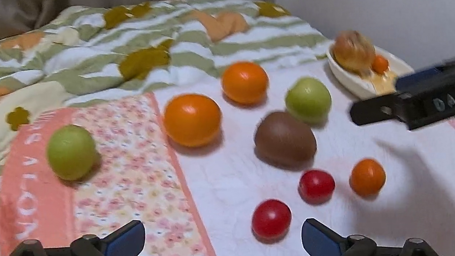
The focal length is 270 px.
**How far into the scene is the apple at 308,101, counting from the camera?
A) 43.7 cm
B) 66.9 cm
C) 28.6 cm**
C) 28.6 cm

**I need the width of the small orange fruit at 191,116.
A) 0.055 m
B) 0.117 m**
A) 0.055 m

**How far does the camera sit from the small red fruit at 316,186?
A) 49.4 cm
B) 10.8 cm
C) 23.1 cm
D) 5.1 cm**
C) 23.1 cm

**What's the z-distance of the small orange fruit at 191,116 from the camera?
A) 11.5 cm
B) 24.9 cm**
B) 24.9 cm

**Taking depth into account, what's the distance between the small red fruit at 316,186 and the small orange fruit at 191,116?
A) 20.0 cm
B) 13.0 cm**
B) 13.0 cm

